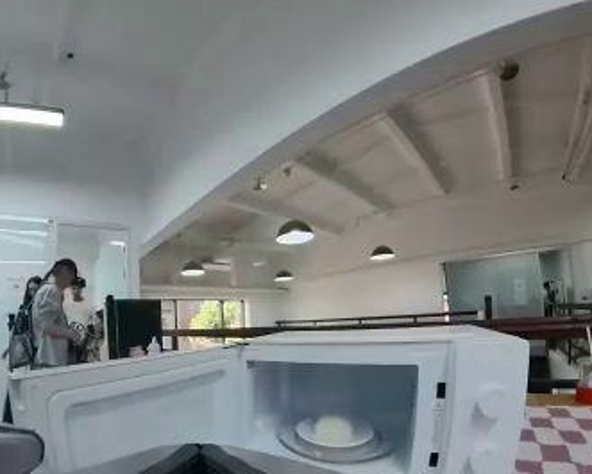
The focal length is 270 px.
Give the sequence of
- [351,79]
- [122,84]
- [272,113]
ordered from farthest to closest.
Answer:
[122,84] > [272,113] > [351,79]

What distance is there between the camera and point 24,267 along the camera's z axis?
80.51 inches

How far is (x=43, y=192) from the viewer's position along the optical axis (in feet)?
7.716

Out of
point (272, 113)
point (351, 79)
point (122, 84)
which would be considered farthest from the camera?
point (122, 84)

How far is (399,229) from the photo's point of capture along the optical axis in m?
5.816

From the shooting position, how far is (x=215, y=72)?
2503 mm

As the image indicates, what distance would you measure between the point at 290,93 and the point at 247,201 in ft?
9.239

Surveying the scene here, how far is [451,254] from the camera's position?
17.067 feet

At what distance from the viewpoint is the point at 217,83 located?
2479 millimetres

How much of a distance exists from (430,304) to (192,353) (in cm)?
560.8

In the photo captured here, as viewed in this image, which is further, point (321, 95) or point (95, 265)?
point (95, 265)

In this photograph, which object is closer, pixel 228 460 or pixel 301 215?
pixel 228 460

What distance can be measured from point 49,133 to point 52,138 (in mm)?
98

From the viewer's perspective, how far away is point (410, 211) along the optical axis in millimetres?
5763

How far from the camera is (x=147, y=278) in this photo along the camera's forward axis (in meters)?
4.290

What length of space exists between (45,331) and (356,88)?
242.8cm

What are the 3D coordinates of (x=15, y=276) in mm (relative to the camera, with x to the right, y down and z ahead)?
(-3051, 257, 1942)

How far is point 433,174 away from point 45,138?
20.004 ft

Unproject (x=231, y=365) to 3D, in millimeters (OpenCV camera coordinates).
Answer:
(-99, 214, 410)

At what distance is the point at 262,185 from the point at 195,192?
5.639 feet

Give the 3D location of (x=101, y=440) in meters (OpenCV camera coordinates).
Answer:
(-0.205, 0.223, 0.189)

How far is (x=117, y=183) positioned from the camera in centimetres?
308.1

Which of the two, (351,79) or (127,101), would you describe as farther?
(127,101)
